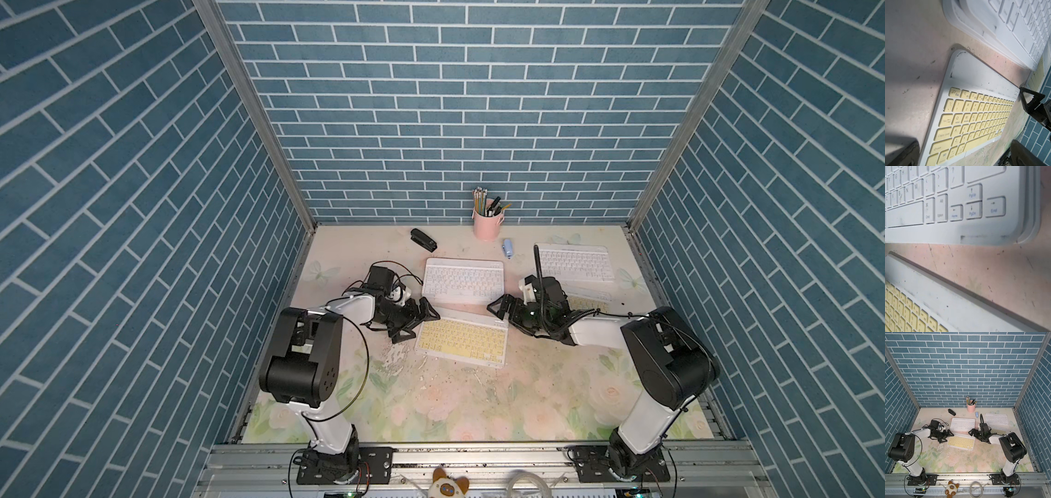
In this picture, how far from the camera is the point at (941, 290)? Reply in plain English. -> Looks like 169 mm.
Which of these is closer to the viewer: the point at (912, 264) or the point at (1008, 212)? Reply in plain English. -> The point at (1008, 212), by the look of it.
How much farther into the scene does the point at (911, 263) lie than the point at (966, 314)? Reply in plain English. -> It's 74 mm farther away.
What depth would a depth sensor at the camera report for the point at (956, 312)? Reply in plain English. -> The camera is 155 mm from the point at (956, 312).
